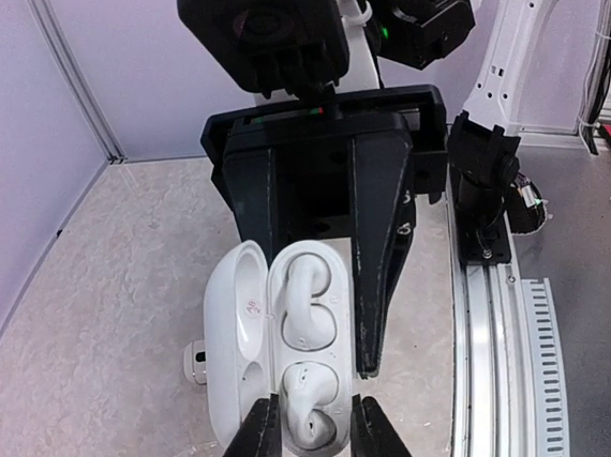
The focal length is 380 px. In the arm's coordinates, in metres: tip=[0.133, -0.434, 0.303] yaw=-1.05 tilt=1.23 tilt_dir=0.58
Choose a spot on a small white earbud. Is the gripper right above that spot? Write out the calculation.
Small white earbud: at (310, 382)
Where the gripper would land: (314, 412)
Error right in the image ≈ 0.000 m
Error up in the image ≈ 0.006 m
Image right, in the arm's axes = (cos(yaw), sin(yaw)) = (cos(-1.05), sin(-1.05)) = (0.498, -0.867)
Image up, in the arm's axes = (-sin(yaw), cos(yaw)) = (0.867, 0.498)
Move = error right × image right + error up × image up = 0.000 × (0.498, -0.867) + 0.006 × (0.867, 0.498) = (0.005, 0.003) m
Goal = tip + move = (0.133, -0.434) + (0.005, 0.003) = (0.138, -0.431) m
Distance to move = √(0.005² + 0.003²) = 0.006 m
Lined up (within 0.02 m)? 0.006 < 0.02, so yes
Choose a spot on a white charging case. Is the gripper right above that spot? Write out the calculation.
White charging case: at (250, 355)
Where the gripper would land: (314, 412)
Error right in the image ≈ -0.013 m
Error up in the image ≈ 0.010 m
Image right, in the arm's axes = (cos(yaw), sin(yaw)) = (cos(-1.05), sin(-1.05)) = (0.498, -0.867)
Image up, in the arm's axes = (-sin(yaw), cos(yaw)) = (0.867, 0.498)
Move = error right × image right + error up × image up = -0.013 × (0.498, -0.867) + 0.010 × (0.867, 0.498) = (0.002, 0.016) m
Goal = tip + move = (0.133, -0.434) + (0.002, 0.016) = (0.135, -0.418) m
Distance to move = √(0.002² + 0.016²) = 0.016 m
Lined up (within 0.02 m)? 0.016 < 0.02, so yes
